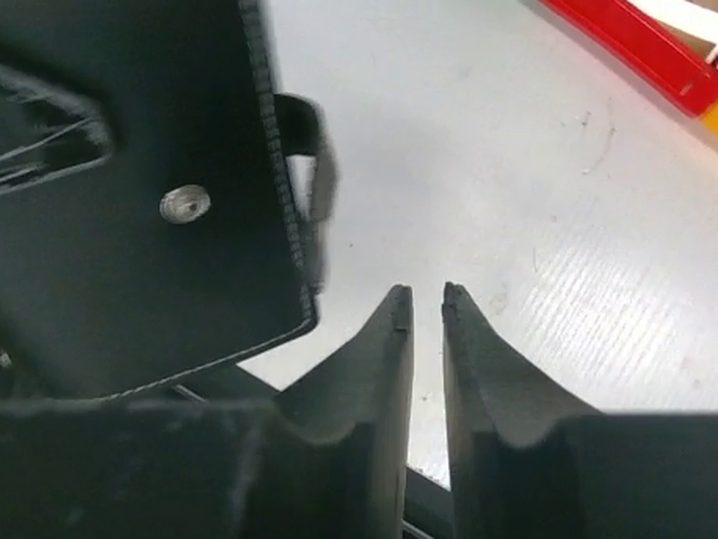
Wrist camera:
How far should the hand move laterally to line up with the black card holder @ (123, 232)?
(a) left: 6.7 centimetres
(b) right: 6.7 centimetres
a

